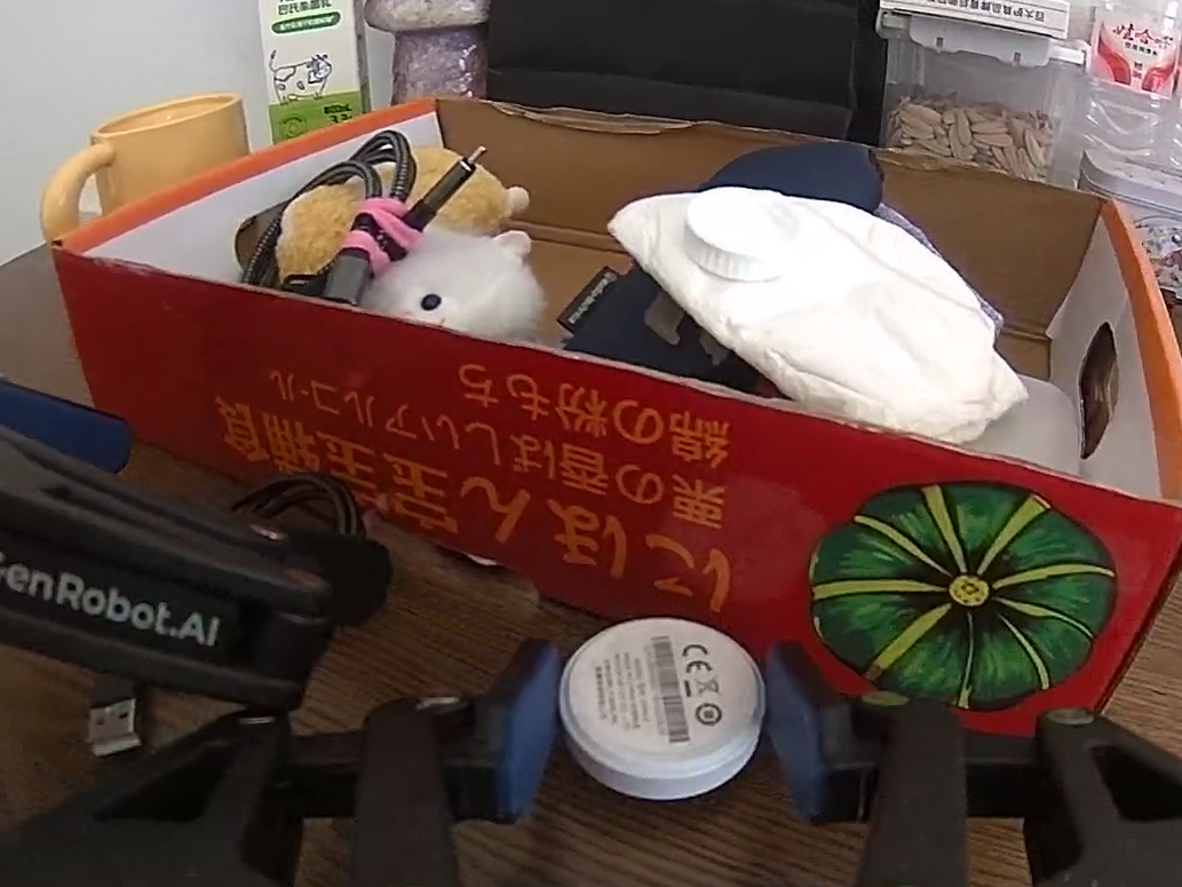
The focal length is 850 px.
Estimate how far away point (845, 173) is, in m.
0.271
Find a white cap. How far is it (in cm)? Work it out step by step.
Pixel: (740, 230)
Opposite edges: (684, 228), (792, 240)
Apparent size = sqrt((792 - 684)^2 + (240 - 228)^2) = 109 px
Physical size: about 2.9 cm
Distance = focal length * physical size / apparent size = 850 * 2.9 / 109 = 22.6 cm
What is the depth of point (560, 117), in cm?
37.6
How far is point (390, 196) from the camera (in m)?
0.269
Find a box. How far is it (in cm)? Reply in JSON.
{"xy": [639, 493], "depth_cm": 17.0}
